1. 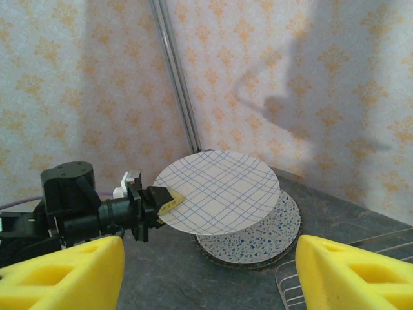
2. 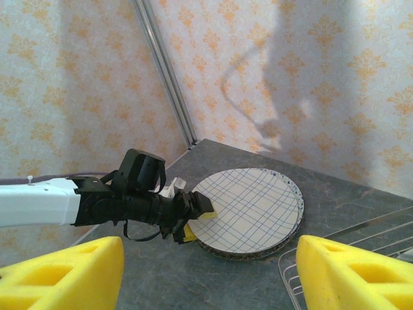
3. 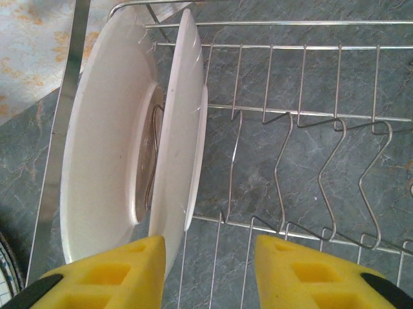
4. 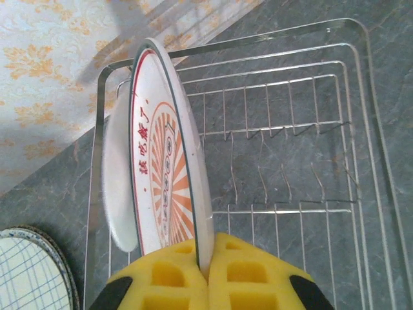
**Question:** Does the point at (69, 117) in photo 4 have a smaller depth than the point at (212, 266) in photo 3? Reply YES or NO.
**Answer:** NO

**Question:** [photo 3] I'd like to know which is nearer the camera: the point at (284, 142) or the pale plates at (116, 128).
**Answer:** The pale plates at (116, 128)

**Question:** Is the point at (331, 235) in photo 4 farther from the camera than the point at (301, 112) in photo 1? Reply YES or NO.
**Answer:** NO

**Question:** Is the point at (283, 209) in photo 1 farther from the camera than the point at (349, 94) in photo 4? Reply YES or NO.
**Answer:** YES

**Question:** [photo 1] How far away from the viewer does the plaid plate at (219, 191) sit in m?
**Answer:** About 0.498 metres

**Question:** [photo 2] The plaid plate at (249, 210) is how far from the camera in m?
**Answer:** About 0.581 metres

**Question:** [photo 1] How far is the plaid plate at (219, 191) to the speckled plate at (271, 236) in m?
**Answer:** About 0.170 metres

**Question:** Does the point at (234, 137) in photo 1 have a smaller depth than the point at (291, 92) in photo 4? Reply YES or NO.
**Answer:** NO

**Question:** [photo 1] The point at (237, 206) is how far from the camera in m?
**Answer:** About 0.456 metres

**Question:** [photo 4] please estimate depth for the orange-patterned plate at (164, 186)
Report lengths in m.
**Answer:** About 0.174 metres

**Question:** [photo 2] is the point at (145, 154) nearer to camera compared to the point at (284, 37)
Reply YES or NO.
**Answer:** YES

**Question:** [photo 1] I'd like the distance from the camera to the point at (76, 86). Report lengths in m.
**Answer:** About 0.658 metres

